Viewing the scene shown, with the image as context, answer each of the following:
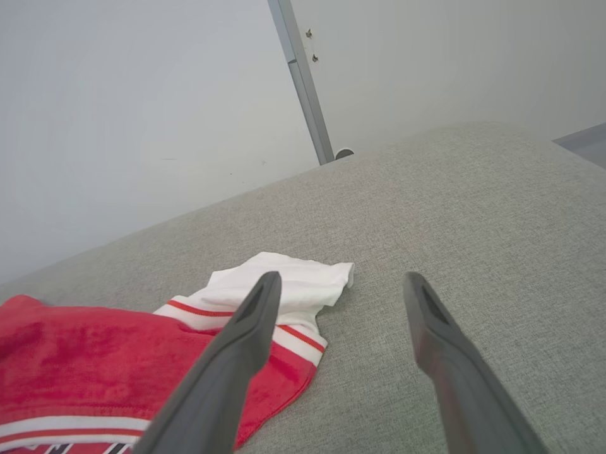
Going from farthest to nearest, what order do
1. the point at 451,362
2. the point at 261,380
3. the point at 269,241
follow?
the point at 269,241 → the point at 261,380 → the point at 451,362

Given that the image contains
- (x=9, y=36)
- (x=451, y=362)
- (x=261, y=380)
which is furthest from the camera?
(x=9, y=36)

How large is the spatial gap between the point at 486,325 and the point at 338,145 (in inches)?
20.71

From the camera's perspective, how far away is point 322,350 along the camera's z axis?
0.201m

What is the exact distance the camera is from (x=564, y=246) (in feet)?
0.674

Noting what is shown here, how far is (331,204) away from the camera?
12.79 inches

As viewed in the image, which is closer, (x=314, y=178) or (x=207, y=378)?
(x=207, y=378)

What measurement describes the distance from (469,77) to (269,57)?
41.9 centimetres

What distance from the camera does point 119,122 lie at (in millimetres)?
518

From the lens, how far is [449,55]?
0.581 metres

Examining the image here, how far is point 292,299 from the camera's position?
20.9 centimetres

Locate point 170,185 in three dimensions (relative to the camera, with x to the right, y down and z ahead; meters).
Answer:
(-0.237, -0.075, 0.592)

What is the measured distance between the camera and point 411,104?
24.63 inches

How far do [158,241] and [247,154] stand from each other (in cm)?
25.8

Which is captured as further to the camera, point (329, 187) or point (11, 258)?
point (11, 258)

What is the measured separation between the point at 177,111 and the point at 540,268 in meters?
0.532

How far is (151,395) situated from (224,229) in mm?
188

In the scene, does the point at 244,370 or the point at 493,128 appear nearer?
the point at 244,370

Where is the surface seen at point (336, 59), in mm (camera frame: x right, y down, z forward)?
(60, -302, 556)

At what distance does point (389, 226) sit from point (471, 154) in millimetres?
145

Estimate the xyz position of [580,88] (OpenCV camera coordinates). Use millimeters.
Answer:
(670, -337, 668)

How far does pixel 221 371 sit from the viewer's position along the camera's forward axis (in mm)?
71

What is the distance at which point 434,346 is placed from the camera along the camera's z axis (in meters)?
0.075
